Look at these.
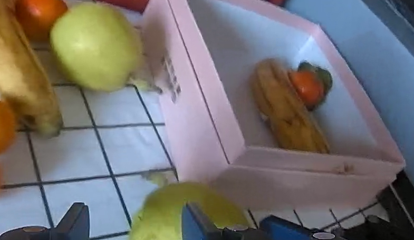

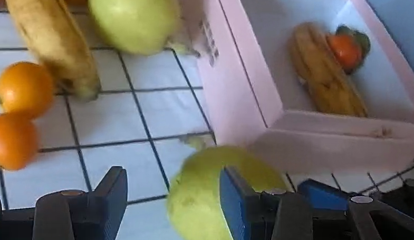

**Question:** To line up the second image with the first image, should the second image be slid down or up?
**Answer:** down

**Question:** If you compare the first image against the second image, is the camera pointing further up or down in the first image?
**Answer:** up

